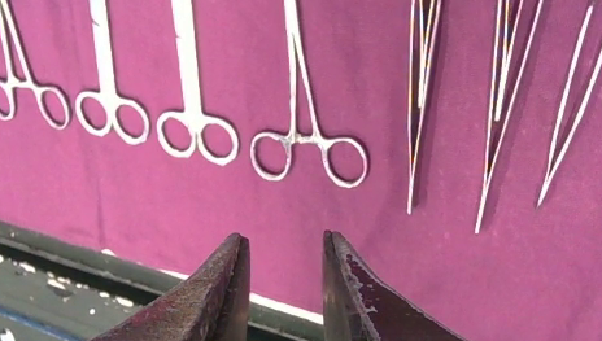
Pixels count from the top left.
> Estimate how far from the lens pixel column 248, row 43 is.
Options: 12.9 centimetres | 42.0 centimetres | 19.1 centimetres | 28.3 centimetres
28.3 centimetres
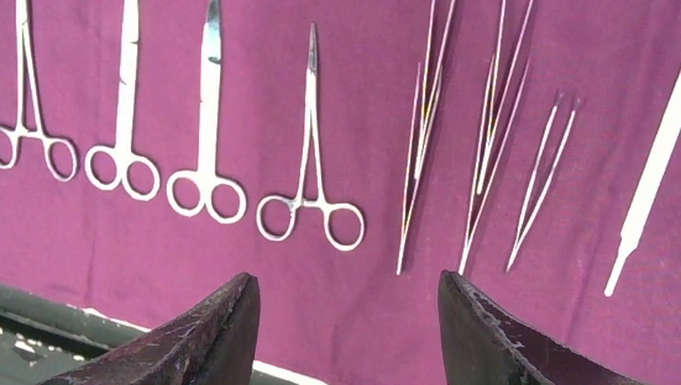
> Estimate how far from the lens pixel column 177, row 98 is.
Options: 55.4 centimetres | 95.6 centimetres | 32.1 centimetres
32.1 centimetres
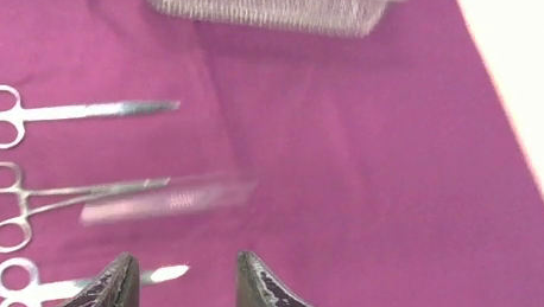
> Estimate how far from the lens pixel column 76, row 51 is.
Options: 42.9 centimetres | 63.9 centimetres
42.9 centimetres
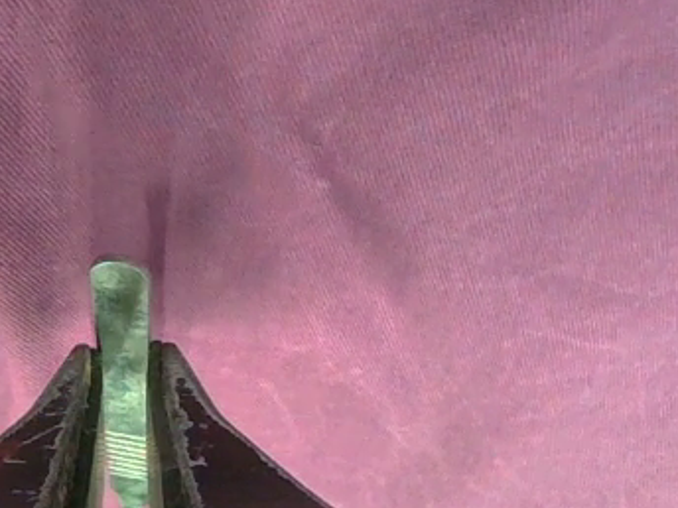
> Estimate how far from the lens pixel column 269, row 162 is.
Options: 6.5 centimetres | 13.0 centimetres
13.0 centimetres
